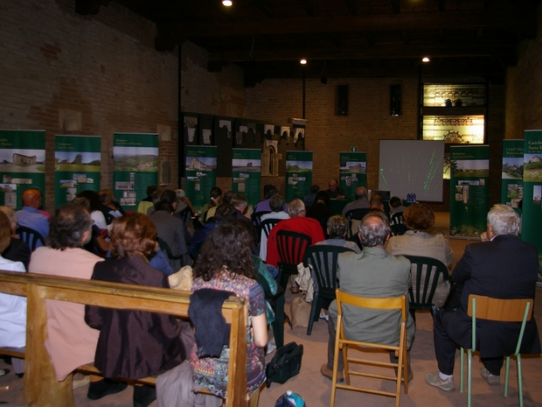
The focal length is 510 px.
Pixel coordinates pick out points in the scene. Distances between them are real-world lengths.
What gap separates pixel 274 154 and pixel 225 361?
1301 centimetres

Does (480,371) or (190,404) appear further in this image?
(480,371)

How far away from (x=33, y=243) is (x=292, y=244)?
8.00 ft

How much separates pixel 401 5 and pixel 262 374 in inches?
376

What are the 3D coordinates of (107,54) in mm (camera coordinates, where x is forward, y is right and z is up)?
(9657, -3109, 2834)

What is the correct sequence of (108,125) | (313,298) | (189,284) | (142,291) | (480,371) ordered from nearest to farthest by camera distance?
1. (142,291)
2. (189,284)
3. (480,371)
4. (313,298)
5. (108,125)

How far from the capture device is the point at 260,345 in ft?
7.69

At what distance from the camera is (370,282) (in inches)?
123

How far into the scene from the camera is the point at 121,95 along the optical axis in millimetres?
10150

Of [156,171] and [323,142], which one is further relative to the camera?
[323,142]

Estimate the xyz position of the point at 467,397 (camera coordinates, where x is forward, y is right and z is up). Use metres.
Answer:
(3.13, 1.18, -1.17)

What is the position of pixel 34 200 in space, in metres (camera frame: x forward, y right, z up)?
(5.12, -2.38, 0.03)

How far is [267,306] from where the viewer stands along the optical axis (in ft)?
9.03

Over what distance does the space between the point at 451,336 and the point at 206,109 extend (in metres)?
11.5

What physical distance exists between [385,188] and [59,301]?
11.6m

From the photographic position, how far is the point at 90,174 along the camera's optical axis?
7523mm

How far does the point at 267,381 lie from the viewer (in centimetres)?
330

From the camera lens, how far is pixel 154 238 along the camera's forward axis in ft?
9.49

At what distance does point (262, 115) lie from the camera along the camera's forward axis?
1678 cm

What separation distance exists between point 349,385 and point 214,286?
147 cm

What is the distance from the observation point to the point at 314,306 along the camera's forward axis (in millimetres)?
4479

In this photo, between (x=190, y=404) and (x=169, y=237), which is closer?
(x=190, y=404)

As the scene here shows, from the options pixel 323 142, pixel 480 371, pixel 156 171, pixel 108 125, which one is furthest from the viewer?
pixel 323 142
